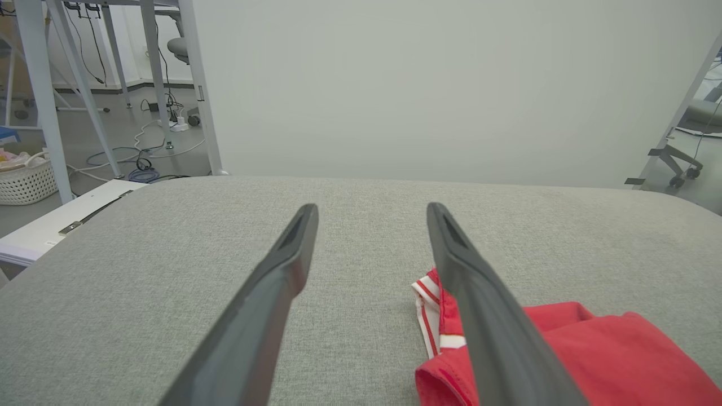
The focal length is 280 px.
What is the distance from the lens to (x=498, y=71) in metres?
0.603

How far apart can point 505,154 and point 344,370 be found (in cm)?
67.9

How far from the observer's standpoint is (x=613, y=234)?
0.364 meters

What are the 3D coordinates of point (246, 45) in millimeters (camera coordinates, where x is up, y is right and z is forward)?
(314, -241, 578)

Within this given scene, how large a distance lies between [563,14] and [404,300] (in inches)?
26.14

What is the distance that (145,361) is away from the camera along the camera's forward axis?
196 millimetres

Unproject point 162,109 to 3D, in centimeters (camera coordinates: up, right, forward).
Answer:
(43.7, -102.0, 139.7)

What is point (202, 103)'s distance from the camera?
0.643 metres

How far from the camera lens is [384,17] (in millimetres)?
550

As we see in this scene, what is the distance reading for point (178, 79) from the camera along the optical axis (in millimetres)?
2476

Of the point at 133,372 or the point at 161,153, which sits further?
the point at 161,153

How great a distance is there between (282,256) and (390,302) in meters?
0.196

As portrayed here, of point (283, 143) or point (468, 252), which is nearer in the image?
point (468, 252)

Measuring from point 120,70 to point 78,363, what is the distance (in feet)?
9.115

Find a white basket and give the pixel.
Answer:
[25, 180]

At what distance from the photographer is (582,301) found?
261 mm

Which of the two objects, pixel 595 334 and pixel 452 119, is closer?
pixel 595 334

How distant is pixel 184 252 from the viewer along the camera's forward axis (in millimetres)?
293
